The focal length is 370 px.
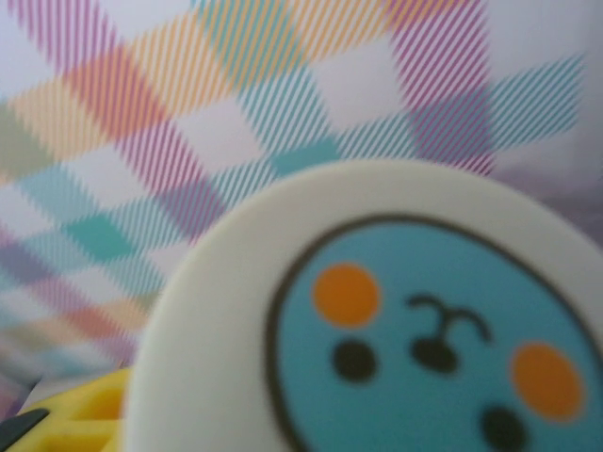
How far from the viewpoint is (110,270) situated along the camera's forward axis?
0.617m

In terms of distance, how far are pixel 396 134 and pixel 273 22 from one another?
0.184 meters

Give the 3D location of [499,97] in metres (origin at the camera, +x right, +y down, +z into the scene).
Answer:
(0.224, -0.143, 0.405)

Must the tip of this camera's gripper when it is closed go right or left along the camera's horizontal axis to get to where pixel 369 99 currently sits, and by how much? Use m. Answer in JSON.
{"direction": "right", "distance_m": 0.080}

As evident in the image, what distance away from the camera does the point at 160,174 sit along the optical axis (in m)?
0.490

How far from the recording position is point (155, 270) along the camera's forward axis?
0.612 metres

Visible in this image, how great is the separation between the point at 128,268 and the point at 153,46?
36.7cm

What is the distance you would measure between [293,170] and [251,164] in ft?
0.180

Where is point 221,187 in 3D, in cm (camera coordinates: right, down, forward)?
(-10.1, -5.3, 49.9)

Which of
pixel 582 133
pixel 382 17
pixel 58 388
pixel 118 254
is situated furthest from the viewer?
pixel 58 388

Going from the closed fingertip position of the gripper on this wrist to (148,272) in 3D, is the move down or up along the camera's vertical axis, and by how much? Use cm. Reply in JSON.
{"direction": "down", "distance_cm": 4.1}

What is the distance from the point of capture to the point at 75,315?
2.318ft

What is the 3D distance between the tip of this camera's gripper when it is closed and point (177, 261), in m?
0.539

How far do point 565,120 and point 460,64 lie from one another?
14.8cm

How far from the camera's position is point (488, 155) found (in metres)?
0.451

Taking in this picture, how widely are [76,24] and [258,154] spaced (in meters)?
0.231

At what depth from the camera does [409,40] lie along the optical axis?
37.2 centimetres

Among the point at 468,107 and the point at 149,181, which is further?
the point at 149,181

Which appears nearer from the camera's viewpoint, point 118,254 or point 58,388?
point 118,254

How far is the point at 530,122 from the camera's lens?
1.384 feet

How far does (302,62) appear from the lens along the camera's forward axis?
39.0 centimetres

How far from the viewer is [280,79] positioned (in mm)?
403

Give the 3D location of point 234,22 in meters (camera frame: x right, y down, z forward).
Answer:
(-0.063, -0.206, 0.368)

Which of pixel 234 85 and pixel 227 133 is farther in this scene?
pixel 227 133

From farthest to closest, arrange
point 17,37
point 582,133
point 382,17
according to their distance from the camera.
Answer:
point 582,133 > point 17,37 > point 382,17

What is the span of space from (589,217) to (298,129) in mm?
299

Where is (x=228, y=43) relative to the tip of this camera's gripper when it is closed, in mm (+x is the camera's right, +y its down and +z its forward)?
(-73, -225, 289)
